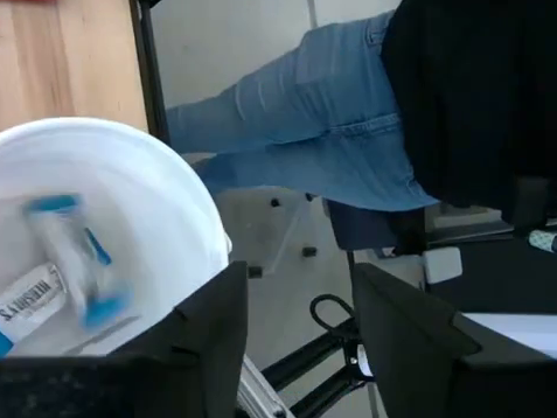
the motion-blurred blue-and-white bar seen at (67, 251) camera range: 25.1 centimetres
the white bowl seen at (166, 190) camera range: 23.2 centimetres
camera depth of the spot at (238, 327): 8.4 centimetres
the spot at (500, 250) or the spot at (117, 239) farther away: the spot at (500, 250)
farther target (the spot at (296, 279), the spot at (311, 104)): the spot at (296, 279)
